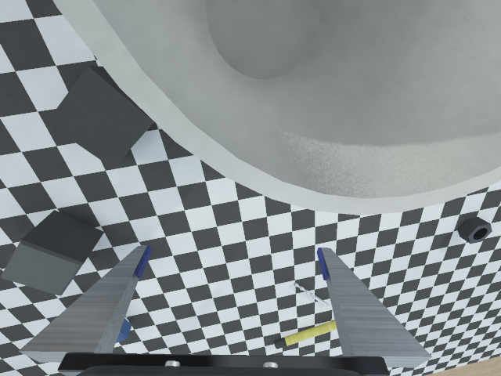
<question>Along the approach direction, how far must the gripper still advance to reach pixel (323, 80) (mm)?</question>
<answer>~16 millimeters.</answer>
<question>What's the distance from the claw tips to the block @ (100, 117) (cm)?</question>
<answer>~9.5 centimeters.</answer>
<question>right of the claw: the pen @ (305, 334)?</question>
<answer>Yes.</answer>
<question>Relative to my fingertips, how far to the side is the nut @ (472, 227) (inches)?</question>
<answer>7.6 inches to the right.</answer>
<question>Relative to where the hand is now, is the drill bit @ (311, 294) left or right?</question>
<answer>Right.</answer>
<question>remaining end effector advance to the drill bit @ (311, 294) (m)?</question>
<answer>~0.020 meters.</answer>
